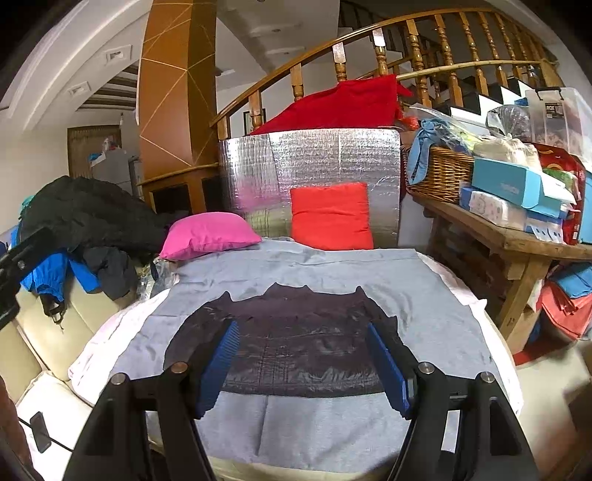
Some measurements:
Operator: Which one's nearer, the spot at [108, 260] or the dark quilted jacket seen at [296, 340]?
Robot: dark quilted jacket seen at [296, 340]
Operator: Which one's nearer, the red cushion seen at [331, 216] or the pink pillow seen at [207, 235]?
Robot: pink pillow
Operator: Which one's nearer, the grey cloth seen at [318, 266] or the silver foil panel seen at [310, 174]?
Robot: grey cloth
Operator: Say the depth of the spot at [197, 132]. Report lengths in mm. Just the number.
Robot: 1030
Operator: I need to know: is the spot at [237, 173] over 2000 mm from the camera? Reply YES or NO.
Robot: NO
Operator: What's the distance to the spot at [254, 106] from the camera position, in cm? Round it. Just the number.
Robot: 111
